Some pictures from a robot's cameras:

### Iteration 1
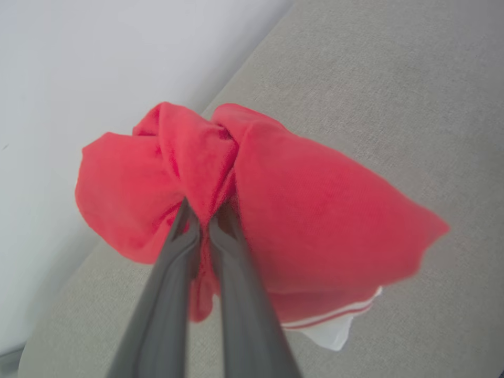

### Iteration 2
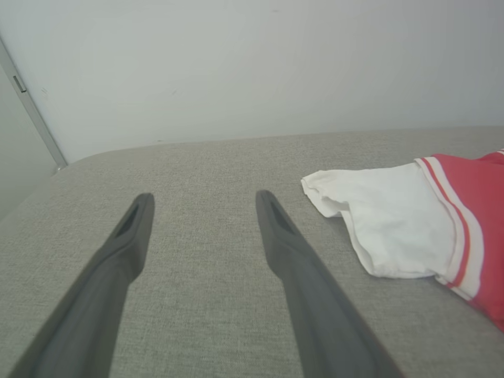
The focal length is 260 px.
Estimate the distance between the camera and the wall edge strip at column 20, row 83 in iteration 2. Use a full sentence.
Relative to the camera, the wall edge strip at column 20, row 83 in iteration 2 sits at a depth of 488 mm.
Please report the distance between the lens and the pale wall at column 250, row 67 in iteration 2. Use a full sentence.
Measured from the camera, the pale wall at column 250, row 67 in iteration 2 is 498 mm away.
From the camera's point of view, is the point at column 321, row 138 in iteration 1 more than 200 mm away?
yes
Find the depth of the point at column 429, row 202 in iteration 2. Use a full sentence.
The point at column 429, row 202 in iteration 2 has a depth from the camera of 237 mm.
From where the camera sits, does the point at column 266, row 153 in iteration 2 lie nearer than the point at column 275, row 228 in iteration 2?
no
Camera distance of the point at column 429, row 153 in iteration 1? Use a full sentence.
The distance between the camera and the point at column 429, row 153 in iteration 1 comes out to 375 mm.
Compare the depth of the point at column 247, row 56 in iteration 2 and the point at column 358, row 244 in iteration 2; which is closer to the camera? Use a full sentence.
Checking the point at column 247, row 56 in iteration 2 against the point at column 358, row 244 in iteration 2, the one with less depth is the point at column 358, row 244 in iteration 2.
